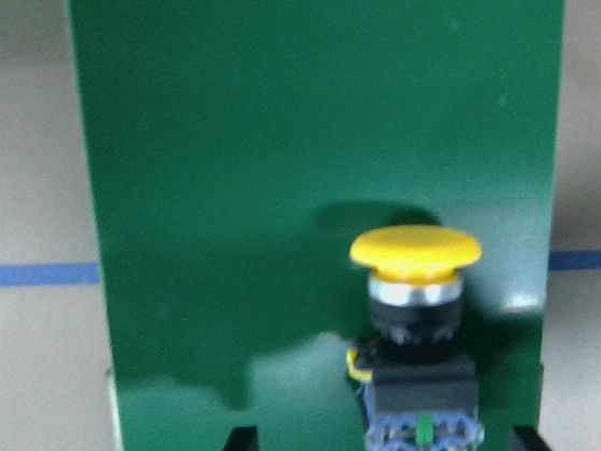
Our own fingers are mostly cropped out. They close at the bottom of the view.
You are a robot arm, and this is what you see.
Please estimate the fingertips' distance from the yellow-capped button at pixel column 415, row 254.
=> It's 0.061 meters.
